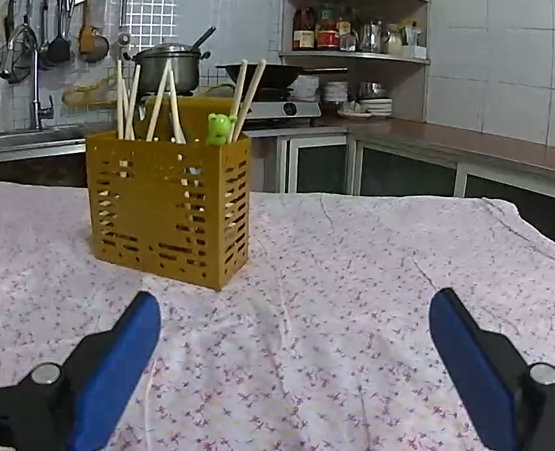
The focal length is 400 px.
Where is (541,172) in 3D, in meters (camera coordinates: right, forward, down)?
(0.712, 0.900, -0.127)

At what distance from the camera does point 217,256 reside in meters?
0.351

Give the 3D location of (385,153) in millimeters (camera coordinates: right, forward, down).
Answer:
(404, 1436, -266)

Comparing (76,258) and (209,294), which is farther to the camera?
(76,258)

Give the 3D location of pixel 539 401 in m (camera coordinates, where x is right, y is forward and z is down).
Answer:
(0.052, 0.062, 0.037)

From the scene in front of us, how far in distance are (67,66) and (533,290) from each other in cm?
164.4

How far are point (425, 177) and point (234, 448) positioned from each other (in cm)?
126.1

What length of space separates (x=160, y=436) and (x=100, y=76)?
1607 mm

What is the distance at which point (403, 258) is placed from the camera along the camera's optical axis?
1.365 feet

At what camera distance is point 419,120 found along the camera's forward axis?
189.1 cm

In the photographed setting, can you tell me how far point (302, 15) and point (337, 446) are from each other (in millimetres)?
1994

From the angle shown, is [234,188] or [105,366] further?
[234,188]

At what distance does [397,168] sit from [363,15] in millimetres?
995

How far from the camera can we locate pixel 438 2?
161.6 cm

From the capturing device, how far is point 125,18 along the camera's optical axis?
1400mm

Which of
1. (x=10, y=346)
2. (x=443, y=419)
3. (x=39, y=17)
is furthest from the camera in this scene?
(x=39, y=17)

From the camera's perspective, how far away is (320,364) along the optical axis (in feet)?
0.864

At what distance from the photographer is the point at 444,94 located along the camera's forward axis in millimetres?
1735

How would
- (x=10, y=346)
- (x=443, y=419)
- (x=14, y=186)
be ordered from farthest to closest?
(x=14, y=186), (x=10, y=346), (x=443, y=419)

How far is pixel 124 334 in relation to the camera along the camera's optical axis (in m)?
0.092

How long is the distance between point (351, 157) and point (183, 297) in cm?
130.9

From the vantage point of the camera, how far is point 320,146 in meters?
1.495

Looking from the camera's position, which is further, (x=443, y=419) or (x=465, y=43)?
(x=465, y=43)
